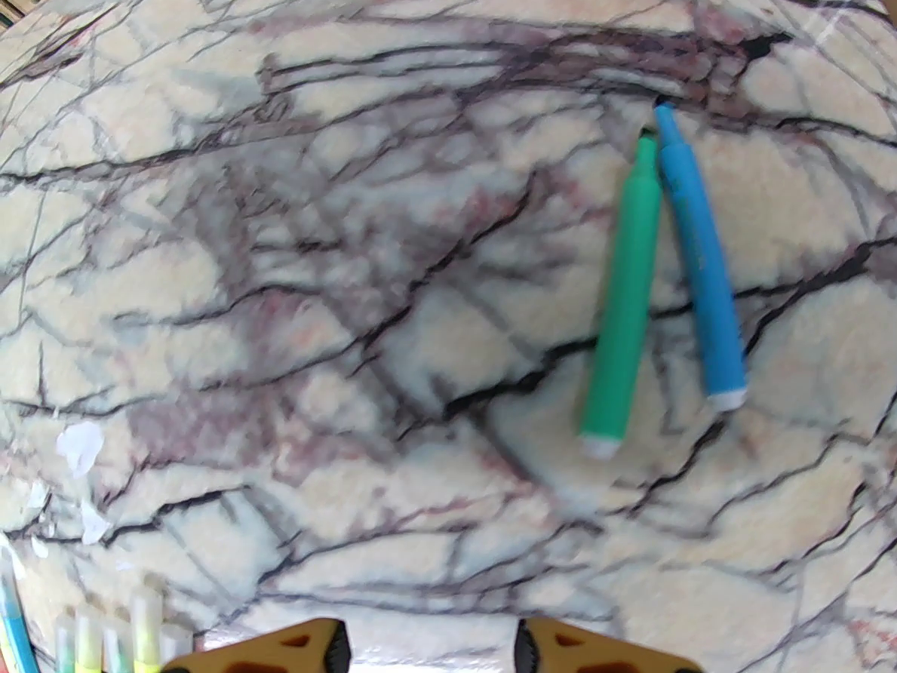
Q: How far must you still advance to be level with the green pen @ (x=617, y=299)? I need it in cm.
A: 9.1
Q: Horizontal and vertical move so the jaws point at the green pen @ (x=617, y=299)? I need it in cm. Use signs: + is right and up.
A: [+5.8, +2.7]
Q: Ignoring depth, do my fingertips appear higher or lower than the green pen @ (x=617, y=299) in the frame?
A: lower
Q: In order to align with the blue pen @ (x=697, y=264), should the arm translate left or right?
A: right
